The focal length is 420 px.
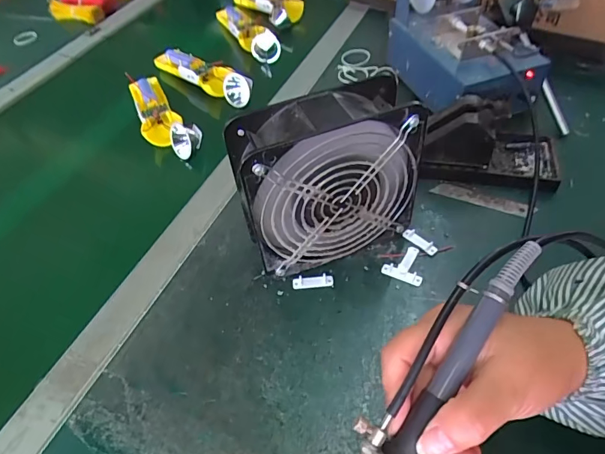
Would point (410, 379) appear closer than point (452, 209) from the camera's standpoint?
Yes

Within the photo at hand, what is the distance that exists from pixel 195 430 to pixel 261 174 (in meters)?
0.197

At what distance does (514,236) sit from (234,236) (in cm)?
27.9

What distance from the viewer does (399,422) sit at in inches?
8.67

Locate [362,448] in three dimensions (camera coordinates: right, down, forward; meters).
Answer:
(0.030, 0.111, 0.212)

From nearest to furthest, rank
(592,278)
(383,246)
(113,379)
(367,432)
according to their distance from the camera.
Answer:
(367,432) → (592,278) → (113,379) → (383,246)

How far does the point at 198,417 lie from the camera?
32.2 centimetres

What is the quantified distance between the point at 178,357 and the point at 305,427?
120mm

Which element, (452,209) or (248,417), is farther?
(452,209)

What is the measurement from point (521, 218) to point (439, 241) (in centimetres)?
9.0

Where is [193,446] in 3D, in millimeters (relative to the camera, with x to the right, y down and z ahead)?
(-80, 160, 309)

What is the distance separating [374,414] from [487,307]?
14.2cm

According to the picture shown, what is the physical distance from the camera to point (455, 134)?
0.434 meters

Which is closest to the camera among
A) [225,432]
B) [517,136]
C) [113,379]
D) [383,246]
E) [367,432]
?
[367,432]

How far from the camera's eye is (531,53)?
0.491m

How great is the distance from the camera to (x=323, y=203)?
34.0 centimetres

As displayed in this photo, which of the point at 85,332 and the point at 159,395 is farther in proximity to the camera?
the point at 85,332

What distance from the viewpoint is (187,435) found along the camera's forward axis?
31.5cm

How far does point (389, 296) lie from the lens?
0.379 metres

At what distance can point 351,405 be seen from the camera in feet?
1.047

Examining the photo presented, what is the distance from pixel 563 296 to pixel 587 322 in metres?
0.026

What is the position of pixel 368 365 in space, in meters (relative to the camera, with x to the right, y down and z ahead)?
(0.053, 0.110, 0.337)

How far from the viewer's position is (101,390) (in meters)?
0.342
